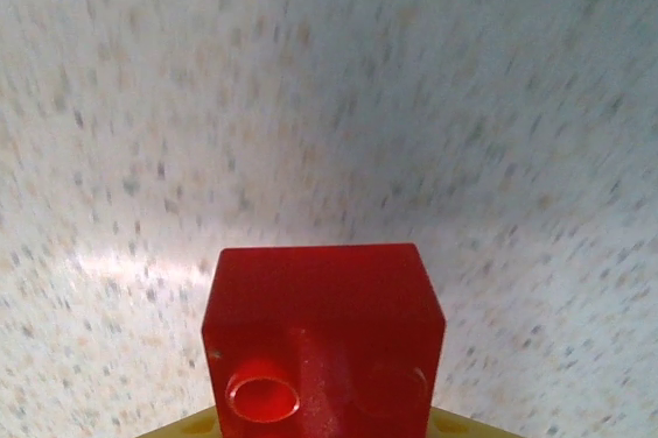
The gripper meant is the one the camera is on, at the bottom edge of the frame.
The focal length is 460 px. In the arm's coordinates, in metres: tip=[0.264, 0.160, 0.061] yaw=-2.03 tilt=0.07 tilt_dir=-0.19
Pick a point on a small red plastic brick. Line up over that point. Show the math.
Small red plastic brick: pixel (323, 336)
Where the gripper would land: (325, 429)
Offset right in the image ≈ 0.000 m
Offset up in the image ≈ 0.036 m
Image right, in the arm's axes = (cos(yaw), sin(yaw)) = (cos(-2.03), sin(-2.03)) = (-0.443, -0.896)
Image up, in the arm's axes = (-sin(yaw), cos(yaw)) = (0.896, -0.443)
Move = offset right × image right + offset up × image up = 0.000 × (-0.443, -0.896) + 0.036 × (0.896, -0.443) = (0.032, -0.016) m
New position = tip + move = (0.264, 0.160) + (0.032, -0.016) = (0.296, 0.144) m
Length of the move = √(0.032² + (-0.016)²) = 0.036 m
Lined up to begin with (within 0.02 m)? 0.036 ≥ 0.02, so no
